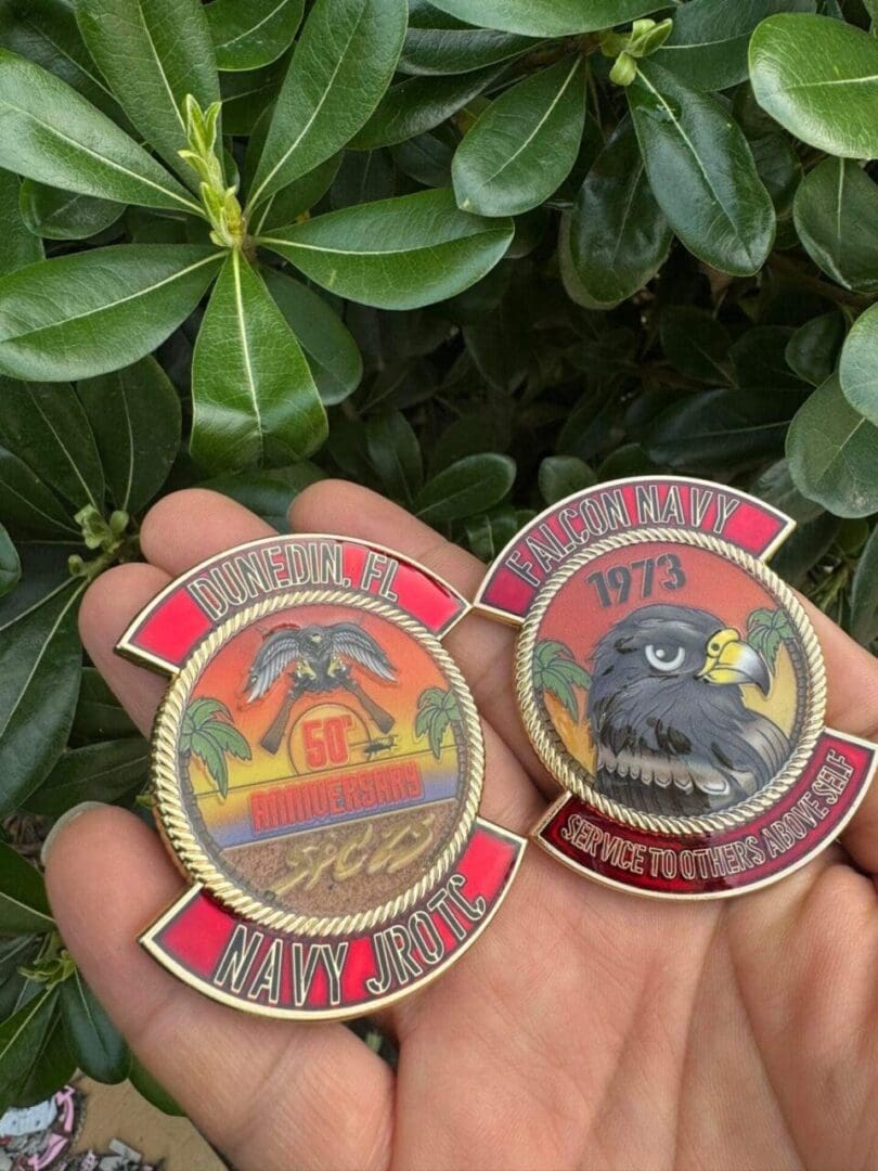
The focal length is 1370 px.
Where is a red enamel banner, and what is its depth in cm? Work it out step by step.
Pixel: (337, 960)
Edges: (176, 974), (499, 903)
Span in the image = sqrt((499 - 176)^2 + (974 - 903)^2) = 331 px
Real span: about 3.8 cm
Depth = focal length * real span / span in the image = 1370 * 3.8 / 331 = 15.7 cm
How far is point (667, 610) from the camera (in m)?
0.18
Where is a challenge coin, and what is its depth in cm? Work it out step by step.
Pixel: (315, 779)
Edges: (291, 537), (343, 1014)
Span in the image = sqrt((343 - 291)^2 + (1014 - 537)^2) = 480 px
Real span: about 5.8 cm
Depth = focal length * real span / span in the image = 1370 * 5.8 / 480 = 16.6 cm
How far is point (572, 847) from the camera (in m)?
0.17
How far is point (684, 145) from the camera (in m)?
0.16
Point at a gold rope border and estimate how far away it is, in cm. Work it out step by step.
Pixel: (183, 820)
Edges: (183, 864), (450, 656)
Span in the image = sqrt((450 - 183)^2 + (864 - 656)^2) = 338 px
Real span: about 4.0 cm
Depth = focal length * real span / span in the image = 1370 * 4.0 / 338 = 16.2 cm
